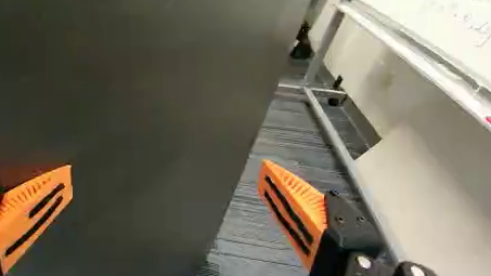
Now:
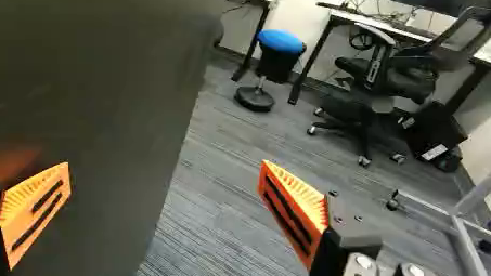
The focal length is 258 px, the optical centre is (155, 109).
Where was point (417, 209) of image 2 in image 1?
[281, 92]
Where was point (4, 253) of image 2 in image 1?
on the gripper
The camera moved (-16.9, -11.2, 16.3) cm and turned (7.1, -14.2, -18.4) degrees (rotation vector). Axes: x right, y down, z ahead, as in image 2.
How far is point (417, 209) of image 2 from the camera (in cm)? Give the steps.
Same point in image 1: (281, 92)
Lens distortion: too large to triangulate
Estimated depth ≈ 138.4 cm
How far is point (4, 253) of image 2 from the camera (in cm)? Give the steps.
Same point in image 1: it moves with the camera, so can't triangulate
Estimated depth ≈ 12.1 cm
